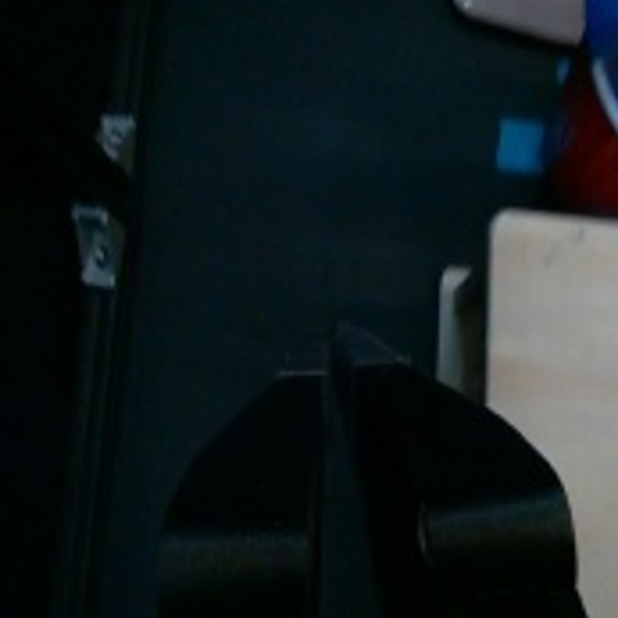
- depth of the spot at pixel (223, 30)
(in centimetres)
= 34.7
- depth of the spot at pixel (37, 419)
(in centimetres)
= 28.3
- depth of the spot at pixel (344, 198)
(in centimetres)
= 33.6
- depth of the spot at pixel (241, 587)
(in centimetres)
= 7.2
